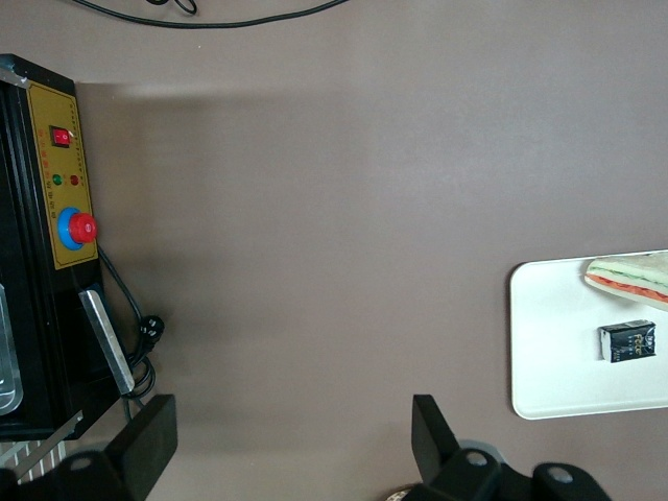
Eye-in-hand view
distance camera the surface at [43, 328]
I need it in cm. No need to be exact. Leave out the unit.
45

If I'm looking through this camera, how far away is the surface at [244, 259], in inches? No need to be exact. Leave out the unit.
23

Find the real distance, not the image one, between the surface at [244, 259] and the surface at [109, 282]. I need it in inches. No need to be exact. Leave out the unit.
8

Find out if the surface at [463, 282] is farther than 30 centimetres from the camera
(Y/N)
Y

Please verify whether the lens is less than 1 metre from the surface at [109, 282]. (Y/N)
Y

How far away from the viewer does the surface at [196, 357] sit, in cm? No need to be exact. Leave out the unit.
61

